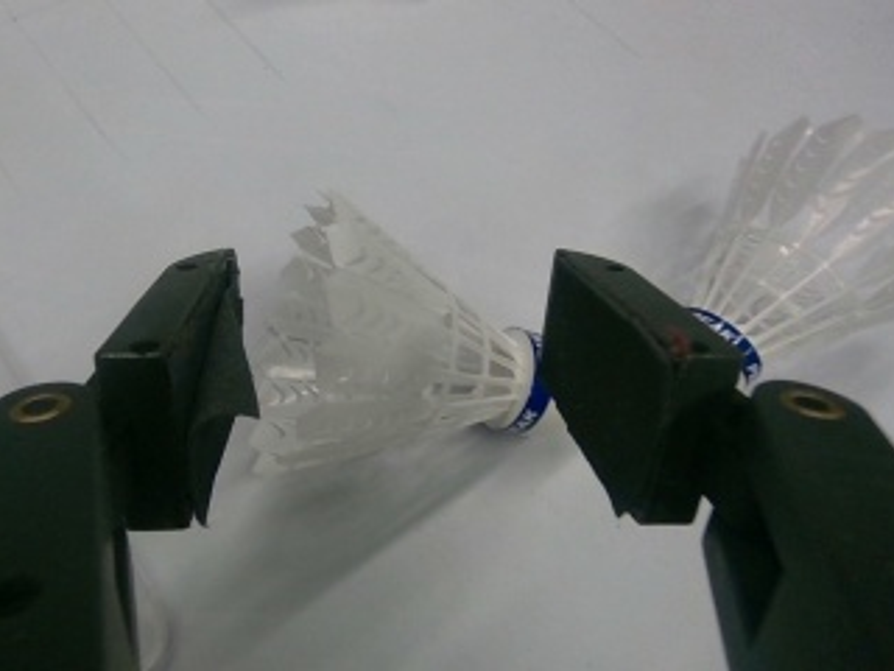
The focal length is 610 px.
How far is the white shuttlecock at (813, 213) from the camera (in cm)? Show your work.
Actual size ~ 5.4 cm
Endpoints: (780, 135), (860, 325)
Size in the image = sqrt((860 - 780)**2 + (325 - 135)**2) = 206 px
Distance = focal length * actual size / size in the image = 610 * 5.4 / 206 = 16.0 cm
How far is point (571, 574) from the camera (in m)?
0.150
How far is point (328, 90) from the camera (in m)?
0.207
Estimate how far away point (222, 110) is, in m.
0.198
